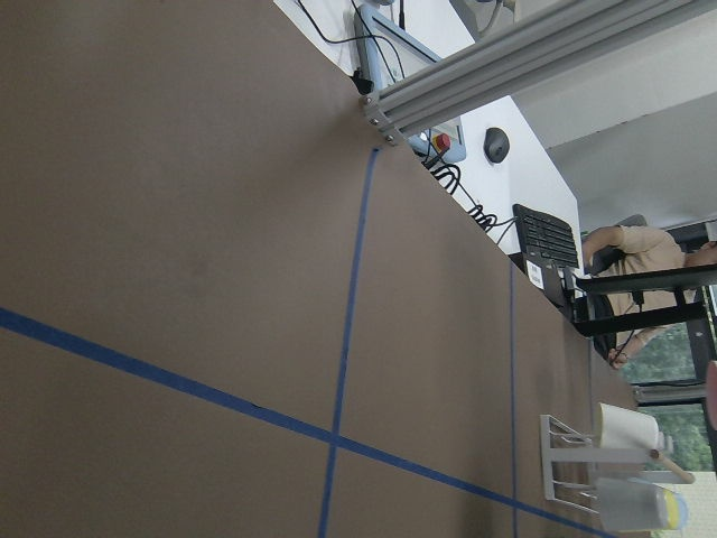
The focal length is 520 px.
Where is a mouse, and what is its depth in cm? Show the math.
Pixel: (496, 146)
Endpoints: (496, 128), (496, 163)
Span in pixels = 163 − 128 = 35 px
Real span ≈ 8.6 cm
Depth = focal length × real span / span in pixels = 520 × 8.6 / 35 = 127.8 cm
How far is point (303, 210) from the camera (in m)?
0.512
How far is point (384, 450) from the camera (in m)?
0.534
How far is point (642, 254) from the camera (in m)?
2.428
